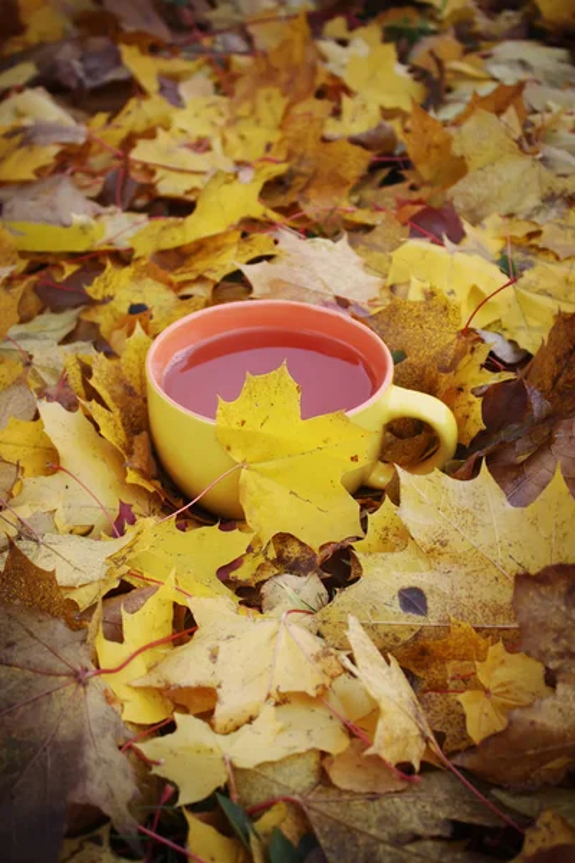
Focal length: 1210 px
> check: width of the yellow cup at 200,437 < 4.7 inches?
Yes
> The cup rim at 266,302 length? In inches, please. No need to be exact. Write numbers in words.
Four inches
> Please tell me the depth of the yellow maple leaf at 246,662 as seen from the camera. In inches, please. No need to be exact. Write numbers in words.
Seventeen inches
